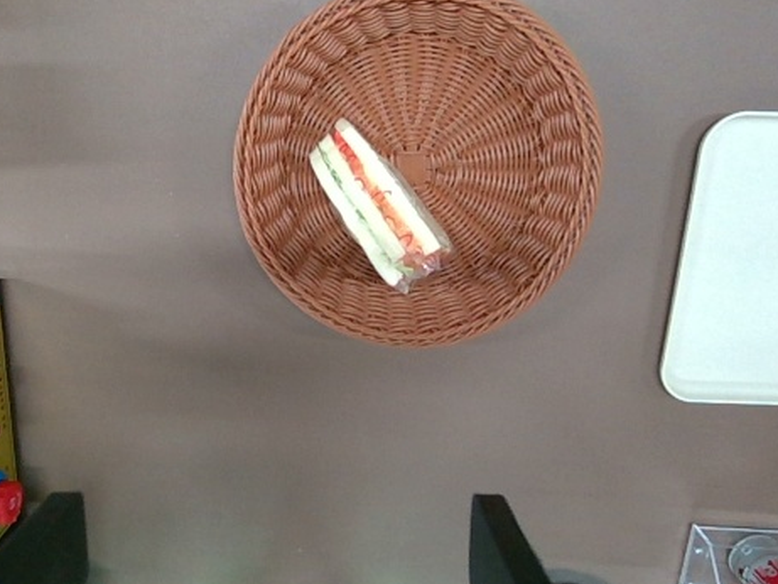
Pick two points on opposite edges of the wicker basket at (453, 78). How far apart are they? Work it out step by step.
True size ≈ 28.9 cm
Opposite edges: (235, 161), (599, 161)
Size in the image = 599 - 235 = 364 px
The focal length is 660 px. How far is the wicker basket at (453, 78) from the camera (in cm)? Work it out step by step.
Distance = focal length * true size / size in the image = 660 * 28.9 / 364 = 52.4 cm
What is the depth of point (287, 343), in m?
0.630
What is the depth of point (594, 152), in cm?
51.0
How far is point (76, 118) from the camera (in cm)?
57.9
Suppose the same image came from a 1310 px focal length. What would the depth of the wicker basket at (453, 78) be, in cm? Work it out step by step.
Distance = focal length * true size / size in the image = 1310 * 28.9 / 364 = 104.0 cm
